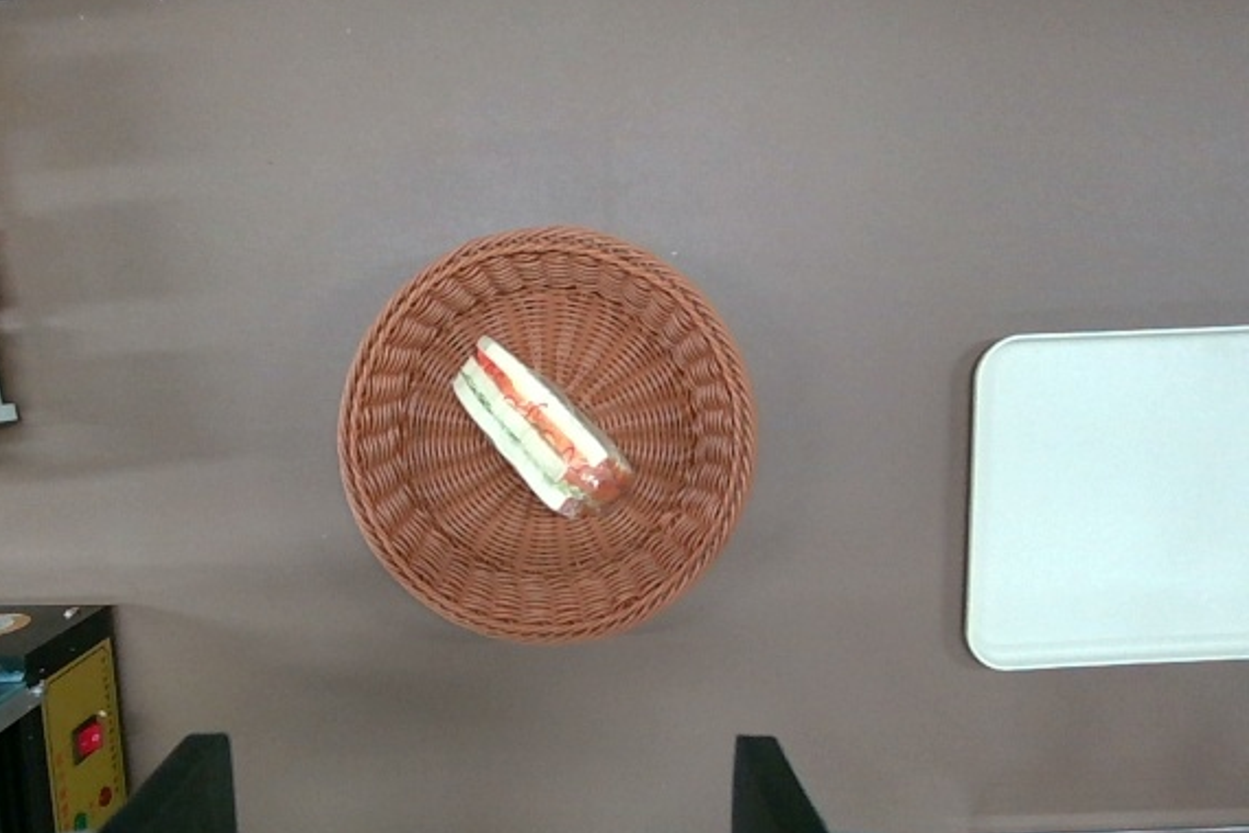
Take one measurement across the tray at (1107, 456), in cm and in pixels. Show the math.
Real size ≈ 25.1 cm
Endpoints: (1107, 334), (1107, 663)
Size in the image = 663 − 334 = 329 px
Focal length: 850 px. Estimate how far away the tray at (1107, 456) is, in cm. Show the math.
Distance from the camera = focal length × real size ÷ size in the image = 850 × 25.1 ÷ 329 = 64.8 cm
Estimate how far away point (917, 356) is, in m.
0.617
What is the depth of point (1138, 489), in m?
0.632
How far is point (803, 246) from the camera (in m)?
0.605
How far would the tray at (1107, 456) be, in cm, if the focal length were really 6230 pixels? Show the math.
Distance from the camera = focal length × real size ÷ size in the image = 6230 × 25.1 ÷ 329 = 475.3 cm
